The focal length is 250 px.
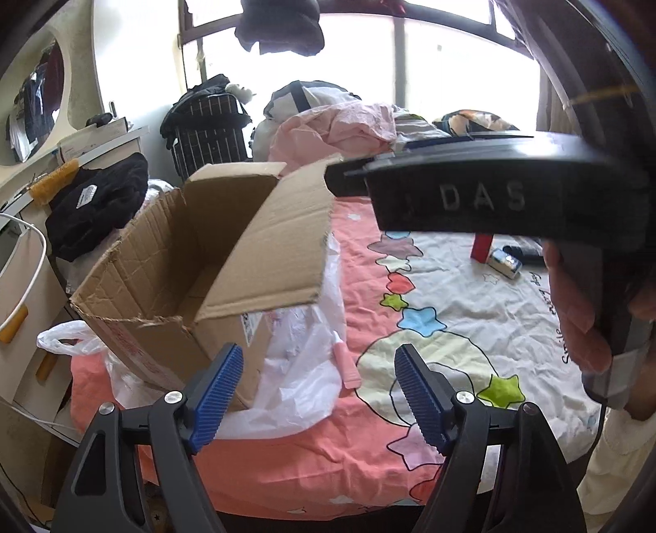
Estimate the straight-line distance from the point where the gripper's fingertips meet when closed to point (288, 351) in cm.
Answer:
16.8

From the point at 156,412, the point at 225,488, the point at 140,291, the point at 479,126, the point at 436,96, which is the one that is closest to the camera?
the point at 156,412

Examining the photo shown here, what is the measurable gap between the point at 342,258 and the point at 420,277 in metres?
0.132

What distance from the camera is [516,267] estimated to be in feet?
1.152

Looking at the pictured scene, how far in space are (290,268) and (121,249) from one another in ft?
0.761

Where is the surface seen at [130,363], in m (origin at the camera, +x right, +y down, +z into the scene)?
(-0.186, 0.082, 0.189)

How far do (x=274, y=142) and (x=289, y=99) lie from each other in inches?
7.05

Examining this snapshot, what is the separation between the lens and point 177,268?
0.337m

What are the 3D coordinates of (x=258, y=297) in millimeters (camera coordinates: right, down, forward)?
(-29, 8, 123)

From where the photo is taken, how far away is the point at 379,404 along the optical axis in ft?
0.784

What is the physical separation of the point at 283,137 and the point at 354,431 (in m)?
0.645

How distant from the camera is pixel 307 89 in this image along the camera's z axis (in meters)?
0.582

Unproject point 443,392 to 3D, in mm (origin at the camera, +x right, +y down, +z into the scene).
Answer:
(44, 39, 75)

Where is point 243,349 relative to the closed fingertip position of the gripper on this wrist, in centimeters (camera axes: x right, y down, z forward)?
(-6.8, 2.8, 8.9)

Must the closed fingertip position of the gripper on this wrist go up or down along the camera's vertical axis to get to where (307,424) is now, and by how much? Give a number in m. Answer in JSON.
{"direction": "down", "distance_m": 0.091}

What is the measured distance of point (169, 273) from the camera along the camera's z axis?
31.9cm

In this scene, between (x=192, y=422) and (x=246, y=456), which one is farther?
(x=246, y=456)

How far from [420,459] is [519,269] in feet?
1.226

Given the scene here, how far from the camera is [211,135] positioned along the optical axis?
78.7 centimetres

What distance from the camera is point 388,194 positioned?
0.063 meters

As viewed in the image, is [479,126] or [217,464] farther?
[479,126]

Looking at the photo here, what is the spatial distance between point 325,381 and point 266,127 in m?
0.774

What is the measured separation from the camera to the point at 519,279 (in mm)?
356

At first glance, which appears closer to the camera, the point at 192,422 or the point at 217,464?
the point at 192,422

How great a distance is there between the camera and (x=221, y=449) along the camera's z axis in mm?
201

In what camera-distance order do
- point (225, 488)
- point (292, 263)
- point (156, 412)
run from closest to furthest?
1. point (156, 412)
2. point (292, 263)
3. point (225, 488)

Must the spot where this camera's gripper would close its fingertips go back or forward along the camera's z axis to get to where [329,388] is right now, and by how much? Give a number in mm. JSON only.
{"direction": "forward", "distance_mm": 114}
